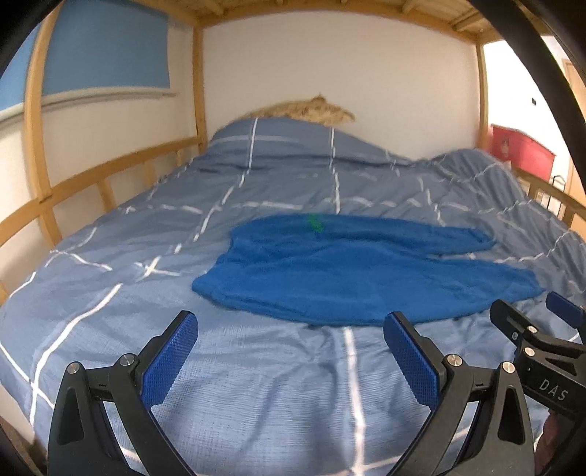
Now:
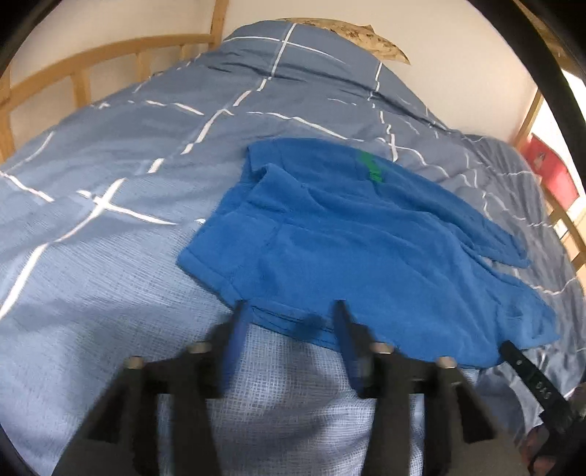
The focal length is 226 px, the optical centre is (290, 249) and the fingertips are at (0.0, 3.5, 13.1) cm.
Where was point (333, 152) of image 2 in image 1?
[286, 221]
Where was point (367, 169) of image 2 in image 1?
[311, 224]
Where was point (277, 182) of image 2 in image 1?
[241, 246]
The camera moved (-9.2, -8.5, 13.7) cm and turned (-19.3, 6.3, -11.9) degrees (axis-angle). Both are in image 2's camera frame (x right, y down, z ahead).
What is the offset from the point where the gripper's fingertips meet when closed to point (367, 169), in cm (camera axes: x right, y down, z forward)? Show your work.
In image 1: (311, 224)
Lens distortion: too large to triangulate
Estimated depth ≈ 29.7 cm
Right of the camera ≈ 11.2 cm
Down from the camera ≈ -11.5 cm
From the fingertips = (right, down, depth) - fingertips = (11.2, -11.5, 29.7) - (0.0, 3.5, 13.1) = (11.2, -15.0, 16.6) cm
Between the fingers? no
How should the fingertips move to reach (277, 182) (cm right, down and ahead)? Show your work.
In image 1: (241, 246)
Lens distortion: small
Corrected for the turn = (241, 246) rotated by (19.3, -6.3, 11.9) degrees = (220, 151)
Shift in x = 220 - 277 = -57 px
Pixels from centre = 220 - 290 = -70 px
Depth = (focal length * move right - pixels from centre * move ahead) / shift = (226 * (-9.2) - (-70) * 13.7) / (-57) = (-2079.2 - (-959)) / (-57) = -1120.2 / (-57) = 19.7 cm
Right of the camera ≈ -1.1 cm
Down from the camera ≈ -6.0 cm
From the fingertips = (right, down, depth) - fingertips = (-1.1, -6.0, 19.7) - (0.0, 3.5, 13.1) = (-1.1, -9.5, 6.6) cm
Between the fingers? no
